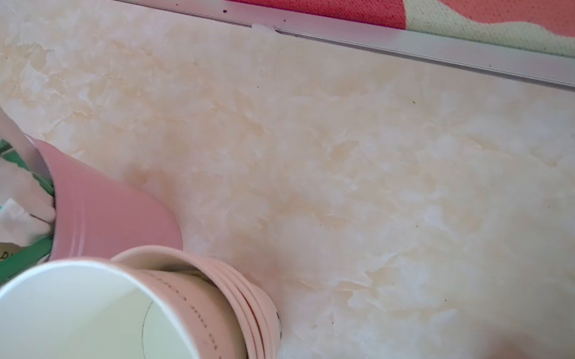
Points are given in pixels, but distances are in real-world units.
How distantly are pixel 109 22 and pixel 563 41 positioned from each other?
16.10 inches

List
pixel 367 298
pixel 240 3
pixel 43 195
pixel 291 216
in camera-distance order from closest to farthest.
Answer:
pixel 43 195 < pixel 367 298 < pixel 291 216 < pixel 240 3

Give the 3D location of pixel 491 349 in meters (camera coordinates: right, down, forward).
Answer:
(0.130, 0.106, 0.270)

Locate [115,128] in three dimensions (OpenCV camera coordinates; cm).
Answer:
(-17.6, -5.0, 34.5)

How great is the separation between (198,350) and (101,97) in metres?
0.344

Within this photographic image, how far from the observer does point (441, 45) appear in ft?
1.133

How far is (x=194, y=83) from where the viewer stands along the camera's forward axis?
1.140 ft

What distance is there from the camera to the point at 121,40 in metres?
0.371

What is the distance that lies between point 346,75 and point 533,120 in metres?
0.135

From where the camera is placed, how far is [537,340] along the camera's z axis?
0.885ft

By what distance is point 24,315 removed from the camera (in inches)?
4.07

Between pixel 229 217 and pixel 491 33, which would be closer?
pixel 229 217

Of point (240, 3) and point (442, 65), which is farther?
point (240, 3)

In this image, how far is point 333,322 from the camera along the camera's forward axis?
0.926 feet

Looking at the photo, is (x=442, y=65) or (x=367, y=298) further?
(x=442, y=65)

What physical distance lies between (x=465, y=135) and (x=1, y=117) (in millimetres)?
303

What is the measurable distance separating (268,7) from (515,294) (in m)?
0.311

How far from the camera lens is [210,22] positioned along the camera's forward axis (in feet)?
1.190

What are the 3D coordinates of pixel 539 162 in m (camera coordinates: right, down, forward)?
(0.171, -0.010, 0.299)

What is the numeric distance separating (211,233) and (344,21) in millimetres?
223

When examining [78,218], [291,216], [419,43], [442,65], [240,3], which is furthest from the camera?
[240,3]

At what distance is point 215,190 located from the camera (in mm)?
318

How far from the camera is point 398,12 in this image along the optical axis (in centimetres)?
34.6
